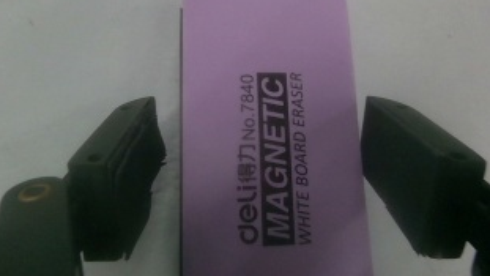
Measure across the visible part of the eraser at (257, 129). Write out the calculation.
Physical span ≈ 4.5 cm
Edges: (182, 130), (357, 129)
Span in the image = sqrt((357 - 182)^2 + (130 - 129)^2) = 175 px
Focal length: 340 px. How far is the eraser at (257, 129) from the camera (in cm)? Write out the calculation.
Depth = focal length * physical span / span in the image = 340 * 4.5 / 175 = 8.7 cm
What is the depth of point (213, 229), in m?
0.087
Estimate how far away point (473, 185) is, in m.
0.065
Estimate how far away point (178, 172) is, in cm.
11.8
